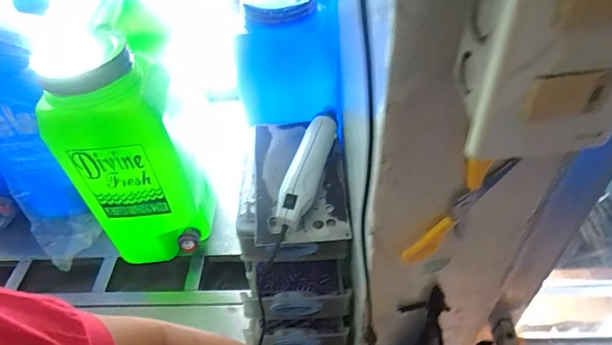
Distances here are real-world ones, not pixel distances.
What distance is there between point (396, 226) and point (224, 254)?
56.6 cm

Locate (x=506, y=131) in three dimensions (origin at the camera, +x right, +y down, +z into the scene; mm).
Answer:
(93, -19, 197)

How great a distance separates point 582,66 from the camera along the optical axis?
0.172 meters

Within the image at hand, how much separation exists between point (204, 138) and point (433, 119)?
1.112 metres

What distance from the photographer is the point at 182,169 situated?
0.640 metres

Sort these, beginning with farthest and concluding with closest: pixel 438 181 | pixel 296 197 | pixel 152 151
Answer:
pixel 152 151
pixel 296 197
pixel 438 181

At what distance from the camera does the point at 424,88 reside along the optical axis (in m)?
0.245

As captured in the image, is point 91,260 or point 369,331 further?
point 91,260

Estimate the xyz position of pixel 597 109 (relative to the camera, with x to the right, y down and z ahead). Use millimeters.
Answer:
(131, -28, 191)

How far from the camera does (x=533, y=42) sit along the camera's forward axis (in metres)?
0.166

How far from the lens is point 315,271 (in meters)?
0.611

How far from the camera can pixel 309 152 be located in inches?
22.57

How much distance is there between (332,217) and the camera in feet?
1.847

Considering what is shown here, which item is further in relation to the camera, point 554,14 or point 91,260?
point 91,260

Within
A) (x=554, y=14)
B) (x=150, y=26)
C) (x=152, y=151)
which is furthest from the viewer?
(x=150, y=26)

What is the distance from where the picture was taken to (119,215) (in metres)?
0.691

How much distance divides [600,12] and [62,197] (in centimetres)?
88.9

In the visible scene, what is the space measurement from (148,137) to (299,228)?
0.242m

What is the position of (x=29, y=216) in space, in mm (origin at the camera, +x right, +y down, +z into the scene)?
(-537, 85, 821)

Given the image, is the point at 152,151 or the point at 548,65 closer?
the point at 548,65

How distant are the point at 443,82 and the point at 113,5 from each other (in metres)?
0.663

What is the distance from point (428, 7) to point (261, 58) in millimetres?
594

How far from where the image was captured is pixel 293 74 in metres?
0.821
